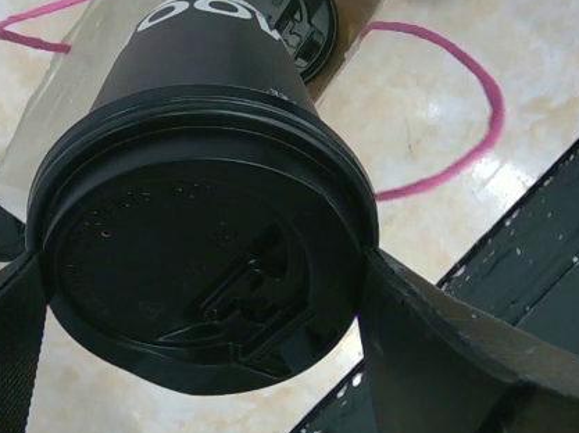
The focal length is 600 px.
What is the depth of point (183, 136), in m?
0.12
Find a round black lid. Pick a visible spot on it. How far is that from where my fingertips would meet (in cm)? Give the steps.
Where the fingertips would meet: pixel (204, 264), depth ≈ 14.9 cm
Round black lid: pixel (200, 228), depth ≈ 13.2 cm
Forward = object depth - fingertip depth = 13.2 - 14.9 = -1.7 cm
Right of the fingertips ≈ -0.1 cm
Down from the fingertips ≈ -1.0 cm
Distance = sqrt(forward^2 + right^2 + down^2) = sqrt((-1.7)^2 + (-0.1)^2 + (-1.0)^2) = 2.0 cm
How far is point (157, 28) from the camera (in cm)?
18.5
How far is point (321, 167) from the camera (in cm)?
13.0
